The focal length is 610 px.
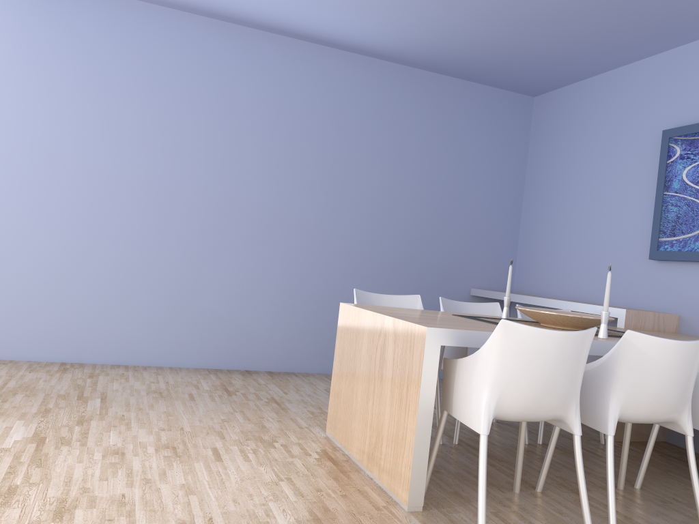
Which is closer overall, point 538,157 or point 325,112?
point 325,112

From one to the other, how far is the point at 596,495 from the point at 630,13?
2909mm

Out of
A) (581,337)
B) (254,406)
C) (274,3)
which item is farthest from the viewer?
(274,3)

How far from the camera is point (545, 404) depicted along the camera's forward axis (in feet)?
7.41

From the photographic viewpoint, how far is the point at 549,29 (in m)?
4.18

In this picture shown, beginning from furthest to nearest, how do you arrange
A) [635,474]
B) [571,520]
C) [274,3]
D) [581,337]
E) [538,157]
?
[538,157] → [274,3] → [635,474] → [571,520] → [581,337]

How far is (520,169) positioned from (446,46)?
154 cm

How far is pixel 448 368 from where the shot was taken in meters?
2.47

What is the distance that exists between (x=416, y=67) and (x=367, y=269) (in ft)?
5.91

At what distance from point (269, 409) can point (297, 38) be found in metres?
2.95

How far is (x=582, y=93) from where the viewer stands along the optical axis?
5.10 m

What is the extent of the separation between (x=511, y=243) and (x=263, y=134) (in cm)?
251

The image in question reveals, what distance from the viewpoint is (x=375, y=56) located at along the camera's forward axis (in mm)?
5102

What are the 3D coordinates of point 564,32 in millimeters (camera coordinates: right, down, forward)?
(1494, -1594, 4200)

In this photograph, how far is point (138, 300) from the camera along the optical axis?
453 cm

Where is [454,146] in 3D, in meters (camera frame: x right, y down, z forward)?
(0.95, -1.04, 5.43)

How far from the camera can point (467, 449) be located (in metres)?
3.28

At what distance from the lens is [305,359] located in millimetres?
5008

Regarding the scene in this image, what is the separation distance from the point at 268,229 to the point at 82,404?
2.02m

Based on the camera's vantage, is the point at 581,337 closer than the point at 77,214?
Yes

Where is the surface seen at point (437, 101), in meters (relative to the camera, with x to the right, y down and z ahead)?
(0.78, -1.42, 5.36)

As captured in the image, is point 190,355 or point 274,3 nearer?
point 274,3

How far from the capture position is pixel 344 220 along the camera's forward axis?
5.09 metres
